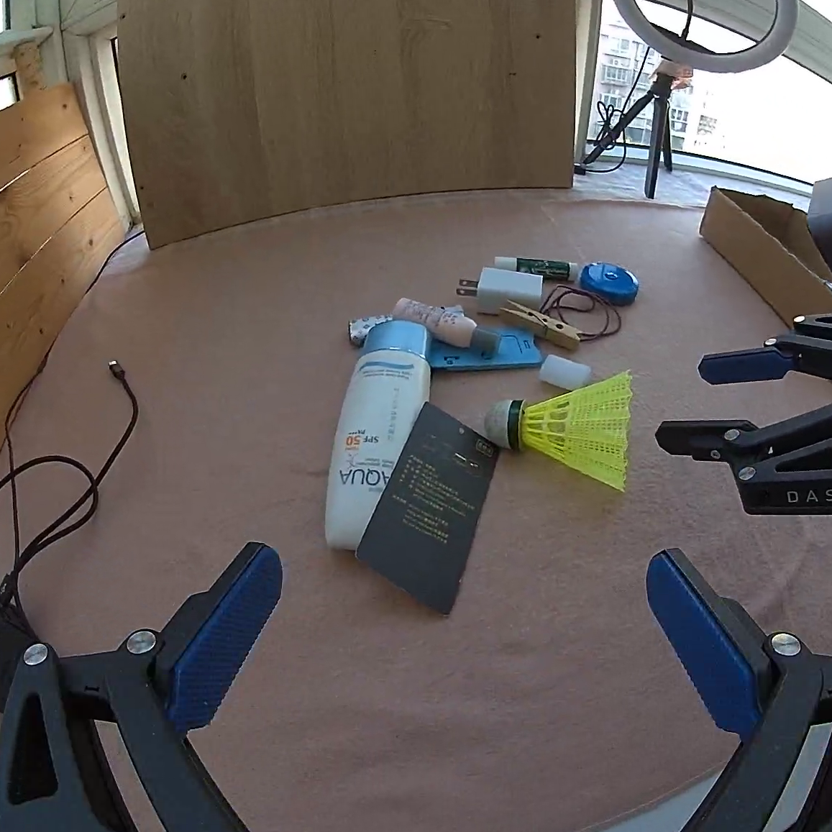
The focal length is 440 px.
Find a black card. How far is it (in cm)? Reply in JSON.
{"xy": [416, 541], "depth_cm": 19.6}
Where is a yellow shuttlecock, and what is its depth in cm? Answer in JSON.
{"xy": [579, 428], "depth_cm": 21.2}
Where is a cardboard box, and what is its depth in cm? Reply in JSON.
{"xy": [764, 239], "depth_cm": 34.0}
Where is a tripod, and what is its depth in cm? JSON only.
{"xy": [660, 90], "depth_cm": 46.2}
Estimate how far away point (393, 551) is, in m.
0.188
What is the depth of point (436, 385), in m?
0.277
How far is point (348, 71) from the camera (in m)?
0.369
